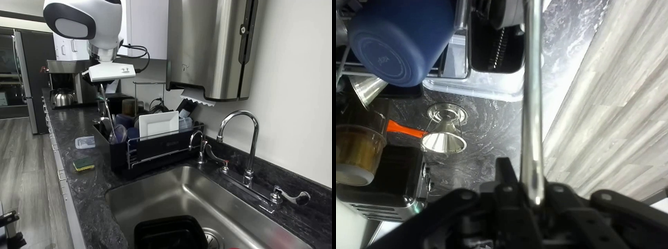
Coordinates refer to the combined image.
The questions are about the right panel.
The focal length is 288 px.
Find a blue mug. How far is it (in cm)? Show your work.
Pixel: (400, 43)
Opposite edges: (349, 43), (447, 43)
Span in the image = 447 - 349 = 98 px
True span: about 9.8 cm
Distance = focal length * true span / span in the image = 288 * 9.8 / 98 = 28.8 cm
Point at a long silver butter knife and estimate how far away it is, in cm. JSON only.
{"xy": [533, 98], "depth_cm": 14.5}
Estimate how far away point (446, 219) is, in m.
0.105
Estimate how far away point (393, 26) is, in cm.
25.8
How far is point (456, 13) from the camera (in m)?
0.204
